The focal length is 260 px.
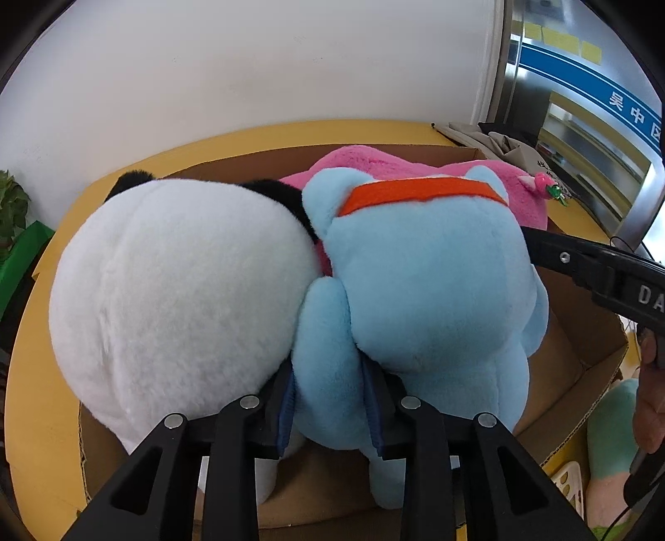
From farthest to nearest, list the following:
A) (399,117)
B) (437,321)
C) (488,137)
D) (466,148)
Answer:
1. (399,117)
2. (488,137)
3. (466,148)
4. (437,321)

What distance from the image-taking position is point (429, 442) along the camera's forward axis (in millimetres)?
54

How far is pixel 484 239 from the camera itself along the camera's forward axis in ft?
0.245

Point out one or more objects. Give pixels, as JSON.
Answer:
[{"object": "green-and-pink plush", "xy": [611, 450]}]

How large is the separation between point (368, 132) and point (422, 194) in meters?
0.590

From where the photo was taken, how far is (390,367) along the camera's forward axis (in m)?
0.086

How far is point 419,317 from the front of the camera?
7.6 cm

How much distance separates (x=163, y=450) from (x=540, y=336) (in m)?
0.187

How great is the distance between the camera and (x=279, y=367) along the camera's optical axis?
0.287ft

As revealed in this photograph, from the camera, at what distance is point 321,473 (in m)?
0.138

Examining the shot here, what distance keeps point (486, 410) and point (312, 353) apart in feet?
0.236

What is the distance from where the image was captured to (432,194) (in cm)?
8.2

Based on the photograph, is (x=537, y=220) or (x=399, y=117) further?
(x=399, y=117)

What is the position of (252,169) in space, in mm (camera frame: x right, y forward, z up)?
(-89, 266, 135)

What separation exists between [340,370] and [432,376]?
3.3cm

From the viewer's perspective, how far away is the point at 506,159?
1.427 feet

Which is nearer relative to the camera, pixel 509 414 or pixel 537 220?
pixel 509 414

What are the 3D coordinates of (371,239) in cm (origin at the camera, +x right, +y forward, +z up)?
(1.4, 8.4, 1.6)
